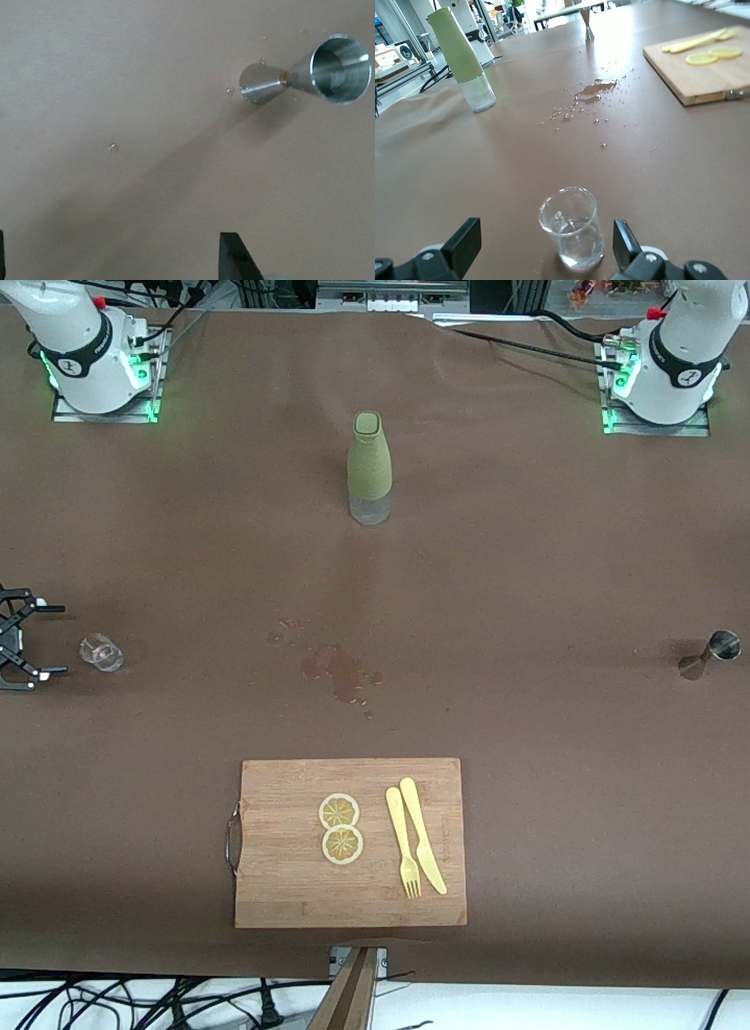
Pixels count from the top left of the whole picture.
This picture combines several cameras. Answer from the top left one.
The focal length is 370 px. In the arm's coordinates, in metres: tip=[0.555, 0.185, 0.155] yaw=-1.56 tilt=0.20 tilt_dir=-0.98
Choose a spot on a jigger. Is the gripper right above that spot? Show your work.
Jigger: pixel (307, 73)
Spot straight below the gripper: (95, 174)
Error right in the picture ≈ 0.143 m
Error up in the picture ≈ 0.080 m
Picture right, in the arm's axes = (cos(yaw), sin(yaw)) = (cos(-1.56), sin(-1.56)) = (0.011, -1.000)
Picture up, in the arm's axes = (-sin(yaw), cos(yaw)) = (1.000, 0.011)
Move = error right · picture right + error up · picture up = 0.143 · (0.011, -1.000) + 0.080 · (1.000, 0.011) = (0.082, -0.142) m
New position = tip + move = (0.555, 0.185) + (0.082, -0.142) = (0.637, 0.043) m
Distance to move = √(0.082² + (-0.142)²) = 0.164 m
Lined up (within 0.02 m)? 0.164 ≥ 0.02, so no
